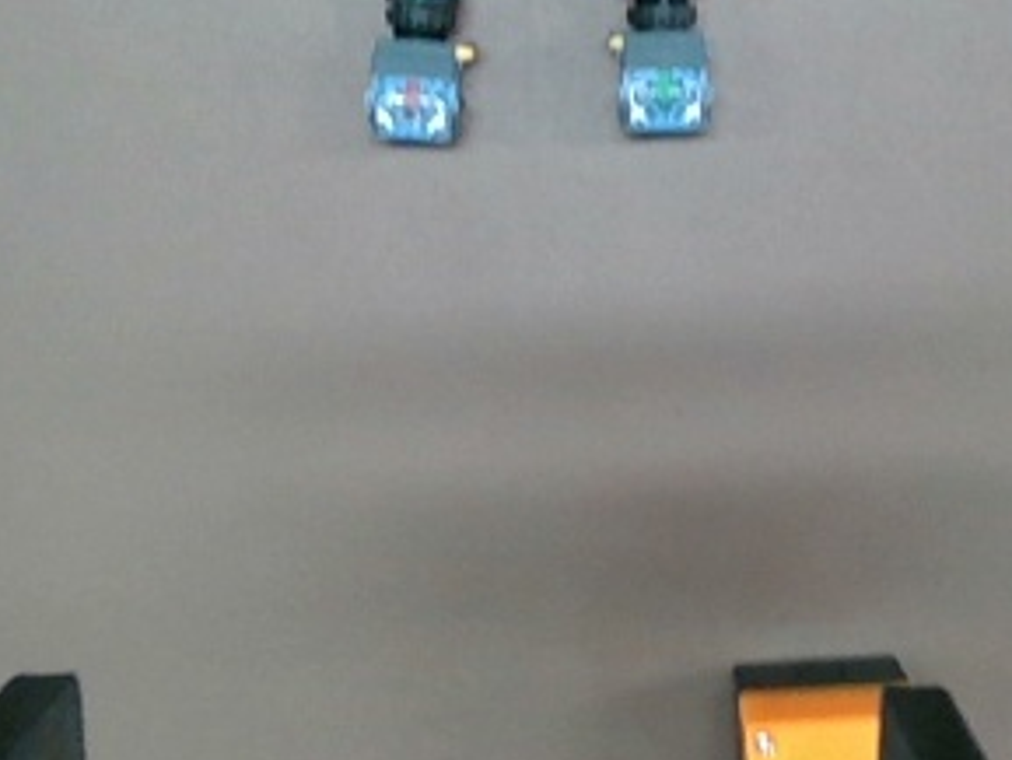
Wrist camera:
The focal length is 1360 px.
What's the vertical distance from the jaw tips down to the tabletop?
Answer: Approximately 40.2 centimetres
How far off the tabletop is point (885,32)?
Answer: Approximately 0.0 centimetres
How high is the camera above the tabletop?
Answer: Approximately 56.0 centimetres
